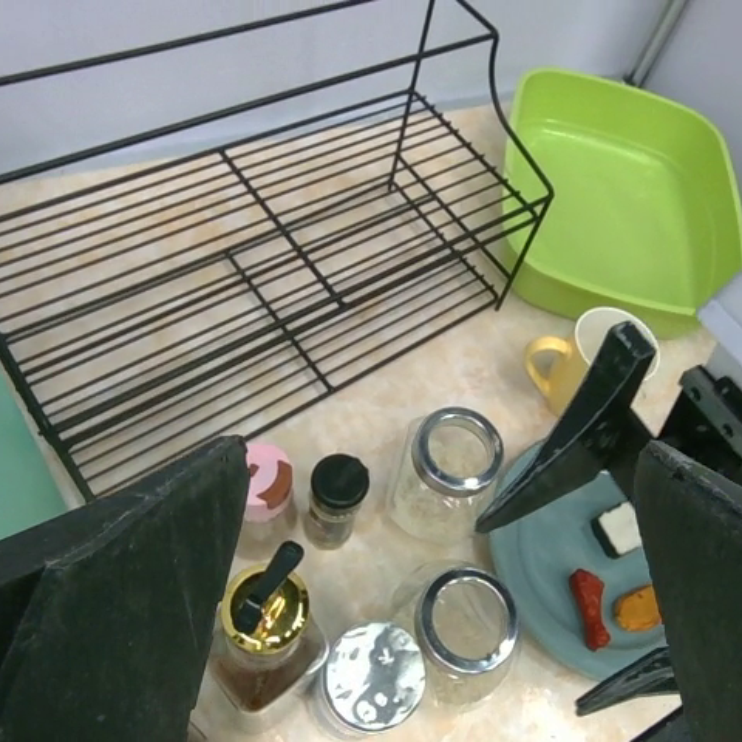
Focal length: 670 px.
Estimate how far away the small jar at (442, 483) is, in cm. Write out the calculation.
Actual span ≈ 10.8 cm
Edges: (424, 538), (467, 410)
Span in the image = √((467 − 424)² + (538 − 410)²) = 135 px
Depth = focal length × actual span ÷ span in the image = 670 × 10.8 ÷ 135 = 53.6 cm
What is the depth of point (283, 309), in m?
0.653
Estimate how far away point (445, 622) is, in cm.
43.4
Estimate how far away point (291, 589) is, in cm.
27.0
